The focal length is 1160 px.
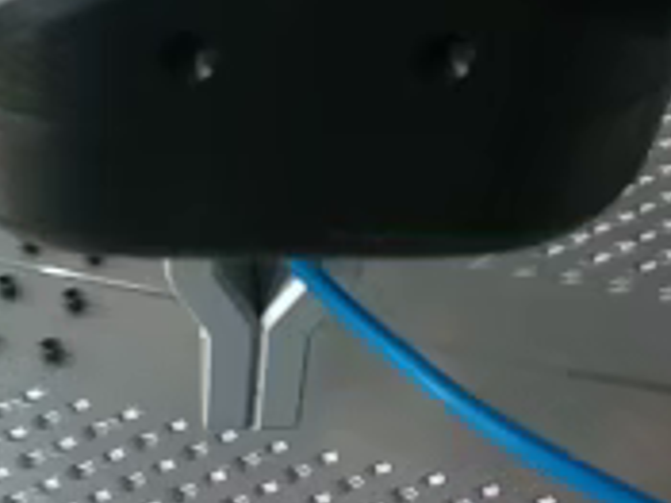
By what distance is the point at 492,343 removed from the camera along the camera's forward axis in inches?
19.58

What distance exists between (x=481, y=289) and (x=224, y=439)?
0.455 feet

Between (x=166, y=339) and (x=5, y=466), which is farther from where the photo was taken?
(x=166, y=339)

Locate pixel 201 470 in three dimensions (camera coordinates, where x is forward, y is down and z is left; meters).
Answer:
(0.432, 0.082, 0.050)

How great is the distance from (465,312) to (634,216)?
10.7 cm

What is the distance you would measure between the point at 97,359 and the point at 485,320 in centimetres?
16.5

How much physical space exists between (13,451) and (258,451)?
3.71 inches

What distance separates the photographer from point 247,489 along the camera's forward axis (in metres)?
0.429

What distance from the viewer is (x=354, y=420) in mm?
459

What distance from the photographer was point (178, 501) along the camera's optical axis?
427 mm

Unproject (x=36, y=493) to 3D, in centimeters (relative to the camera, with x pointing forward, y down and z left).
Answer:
(41.7, 8.9, 11.0)

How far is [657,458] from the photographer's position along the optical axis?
1.519 feet

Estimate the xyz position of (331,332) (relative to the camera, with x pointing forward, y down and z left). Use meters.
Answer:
(0.494, 0.034, 0.001)

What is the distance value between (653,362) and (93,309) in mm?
232

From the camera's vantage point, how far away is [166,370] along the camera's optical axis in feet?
1.531

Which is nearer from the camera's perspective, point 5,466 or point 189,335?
point 5,466

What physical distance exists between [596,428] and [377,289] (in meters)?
0.107

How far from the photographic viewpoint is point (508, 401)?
1.562 ft

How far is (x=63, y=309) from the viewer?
19.08 inches

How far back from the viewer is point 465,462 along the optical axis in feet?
1.480
